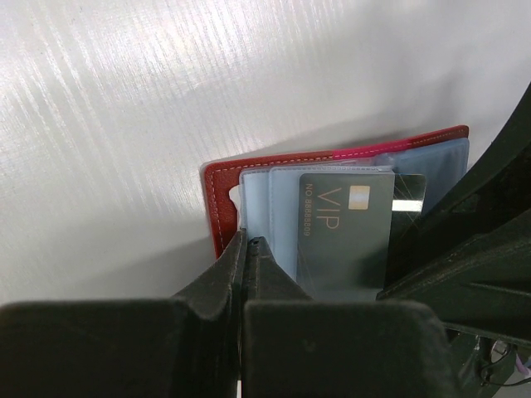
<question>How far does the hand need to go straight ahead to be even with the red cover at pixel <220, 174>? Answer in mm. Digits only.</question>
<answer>18</answer>
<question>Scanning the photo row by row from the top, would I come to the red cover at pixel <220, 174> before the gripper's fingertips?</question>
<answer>yes</answer>
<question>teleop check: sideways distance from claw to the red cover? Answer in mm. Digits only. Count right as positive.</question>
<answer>-14</answer>
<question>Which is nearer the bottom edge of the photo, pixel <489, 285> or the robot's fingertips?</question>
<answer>pixel <489, 285></answer>
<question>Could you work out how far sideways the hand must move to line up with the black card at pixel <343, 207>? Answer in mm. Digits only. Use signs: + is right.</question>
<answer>40</answer>
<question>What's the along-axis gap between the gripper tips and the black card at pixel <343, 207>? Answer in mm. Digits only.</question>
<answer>10</answer>
